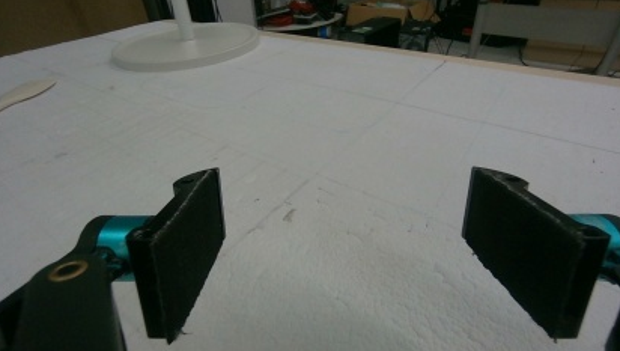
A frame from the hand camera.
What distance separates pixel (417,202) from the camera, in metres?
approximately 0.181 m

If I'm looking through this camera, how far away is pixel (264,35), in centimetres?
approximately 52.3 cm

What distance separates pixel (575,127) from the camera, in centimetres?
approximately 23.9 cm

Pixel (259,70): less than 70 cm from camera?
yes

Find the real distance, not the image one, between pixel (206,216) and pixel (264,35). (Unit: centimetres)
approximately 49.4 cm

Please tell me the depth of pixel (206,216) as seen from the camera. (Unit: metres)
approximately 0.091 m

